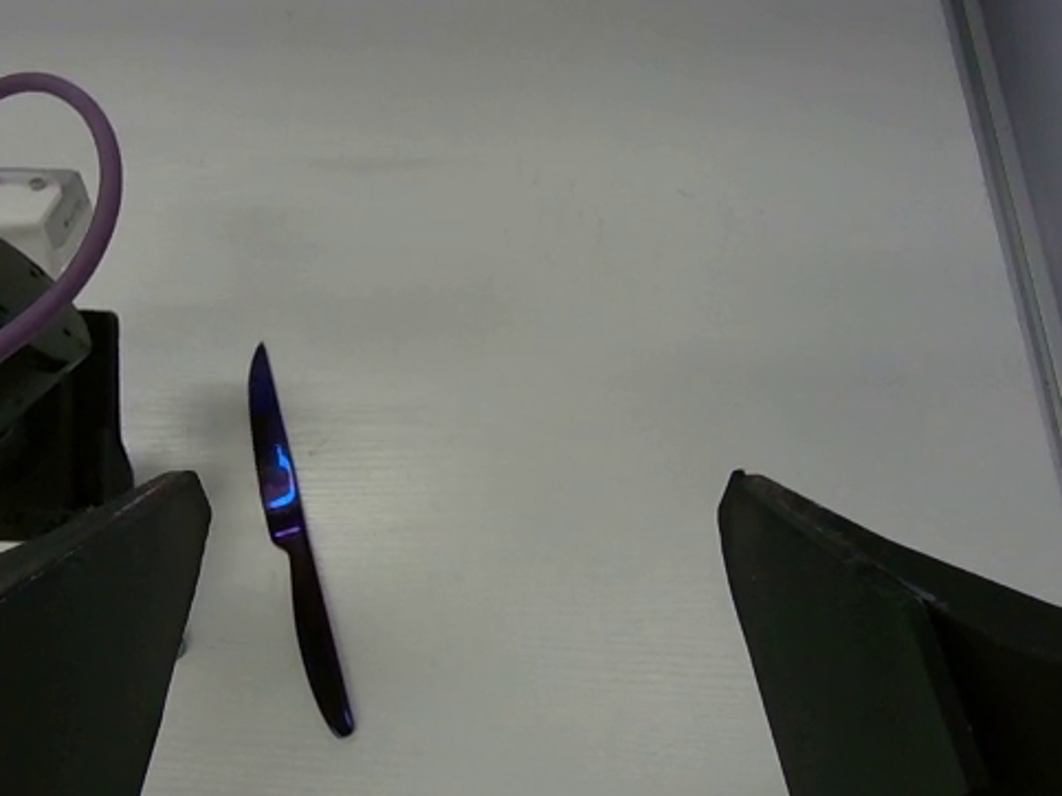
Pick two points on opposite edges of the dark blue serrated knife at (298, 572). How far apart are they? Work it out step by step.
True size ≈ 19.7 cm
Edges: (250, 369), (337, 734)
Size in the image = √((337 − 250)² + (734 − 369)²) = 375 px
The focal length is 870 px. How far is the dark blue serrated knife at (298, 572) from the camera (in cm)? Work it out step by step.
Distance from the camera = focal length × true size ÷ size in the image = 870 × 19.7 ÷ 375 = 45.7 cm
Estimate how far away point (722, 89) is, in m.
0.54
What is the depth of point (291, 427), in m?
0.47
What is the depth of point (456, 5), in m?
0.58
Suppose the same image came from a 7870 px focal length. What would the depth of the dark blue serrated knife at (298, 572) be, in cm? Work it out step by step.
Distance from the camera = focal length × true size ÷ size in the image = 7870 × 19.7 ÷ 375 = 413.4 cm
